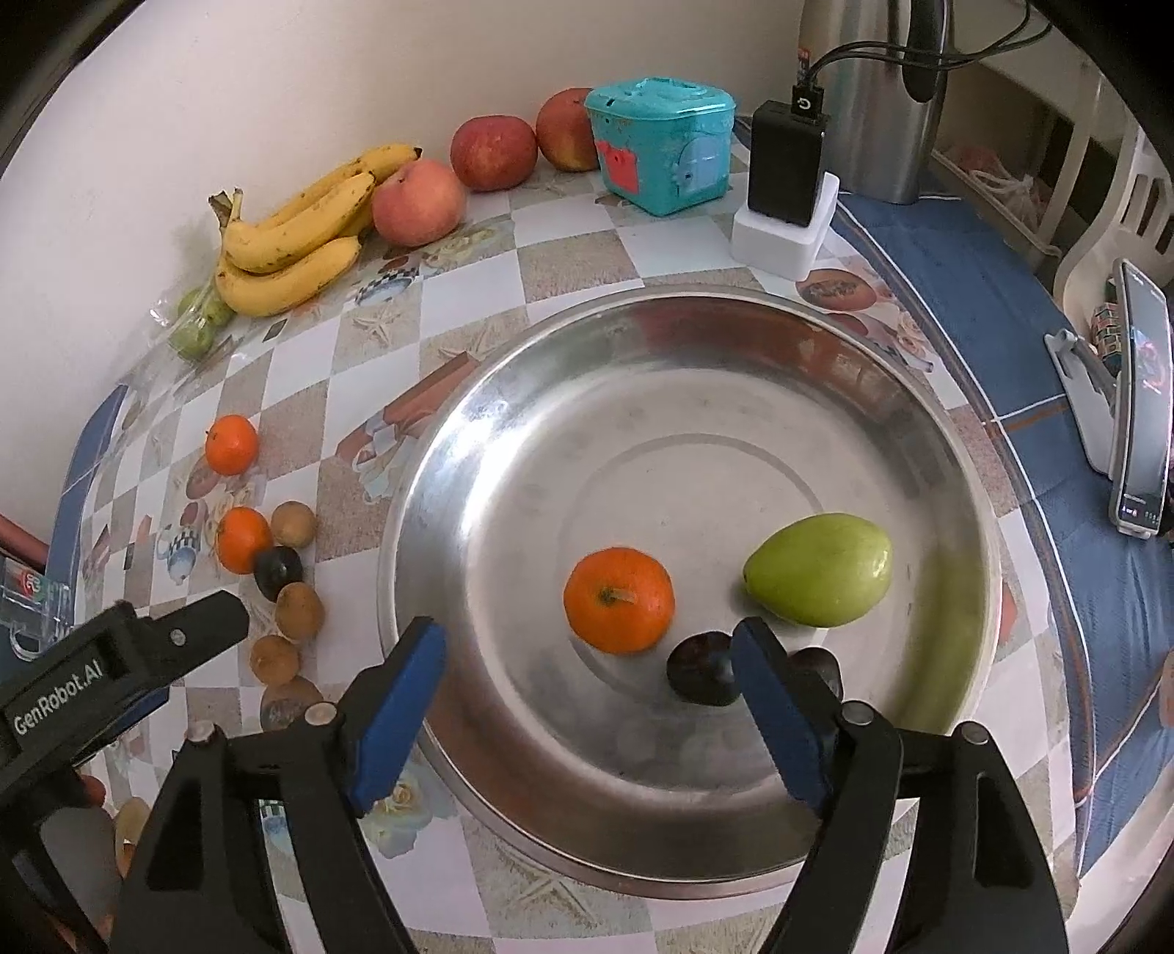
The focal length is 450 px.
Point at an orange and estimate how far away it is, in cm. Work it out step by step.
Pixel: (617, 594)
Edge pixels: (570, 576), (669, 625)
Span in the image = sqrt((669 - 570)**2 + (625 - 576)**2) = 110 px
Real span ~ 3.6 cm
Depth = focal length * real span / span in the image = 450 * 3.6 / 110 = 14.7 cm
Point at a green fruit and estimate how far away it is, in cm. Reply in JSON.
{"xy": [825, 568], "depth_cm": 12.4}
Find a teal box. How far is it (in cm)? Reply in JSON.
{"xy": [662, 133], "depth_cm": 19.2}
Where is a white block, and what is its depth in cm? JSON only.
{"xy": [764, 243], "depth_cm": 20.5}
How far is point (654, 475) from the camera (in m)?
0.183
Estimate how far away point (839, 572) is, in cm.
12.3
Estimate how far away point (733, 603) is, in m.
0.158
